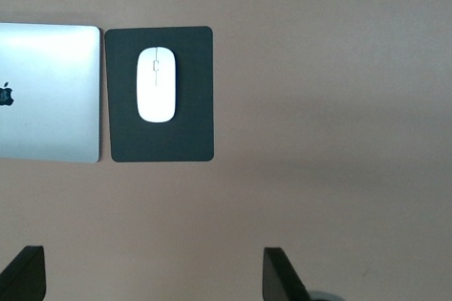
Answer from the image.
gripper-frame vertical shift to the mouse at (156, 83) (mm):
up by 92
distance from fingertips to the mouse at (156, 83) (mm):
415
